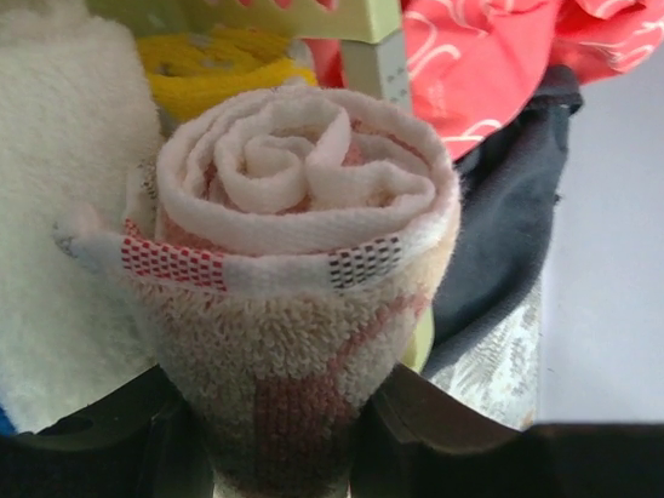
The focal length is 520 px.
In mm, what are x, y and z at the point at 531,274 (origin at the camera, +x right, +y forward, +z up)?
(124, 337, -16)

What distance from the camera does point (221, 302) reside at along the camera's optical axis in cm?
7.2

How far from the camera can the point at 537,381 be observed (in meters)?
0.786

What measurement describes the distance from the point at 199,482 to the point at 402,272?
48 millimetres

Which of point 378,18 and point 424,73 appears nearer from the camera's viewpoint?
point 378,18

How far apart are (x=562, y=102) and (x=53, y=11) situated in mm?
260

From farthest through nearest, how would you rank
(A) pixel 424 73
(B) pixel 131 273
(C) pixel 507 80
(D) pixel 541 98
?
(D) pixel 541 98 → (C) pixel 507 80 → (A) pixel 424 73 → (B) pixel 131 273

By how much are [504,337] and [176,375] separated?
22.59 inches

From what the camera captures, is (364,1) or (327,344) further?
(364,1)

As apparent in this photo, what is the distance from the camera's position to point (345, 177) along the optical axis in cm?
8.1

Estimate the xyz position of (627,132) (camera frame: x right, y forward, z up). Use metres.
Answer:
(0.220, 0.406, 0.087)

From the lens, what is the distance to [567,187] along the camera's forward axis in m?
0.481

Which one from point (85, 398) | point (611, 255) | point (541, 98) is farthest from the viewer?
point (611, 255)

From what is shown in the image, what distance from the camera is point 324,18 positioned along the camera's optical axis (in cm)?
13.9

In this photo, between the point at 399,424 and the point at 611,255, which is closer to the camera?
the point at 399,424

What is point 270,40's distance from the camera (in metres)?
0.151

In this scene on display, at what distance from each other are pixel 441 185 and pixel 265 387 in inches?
1.63

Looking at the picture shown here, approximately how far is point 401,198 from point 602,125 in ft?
1.312

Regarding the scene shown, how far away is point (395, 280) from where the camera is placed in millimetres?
77

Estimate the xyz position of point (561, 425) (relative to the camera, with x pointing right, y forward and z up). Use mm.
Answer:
(15, 35, -12)

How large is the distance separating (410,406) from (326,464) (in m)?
0.023

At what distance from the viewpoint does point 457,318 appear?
1.104 ft

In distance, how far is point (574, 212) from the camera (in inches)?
19.56
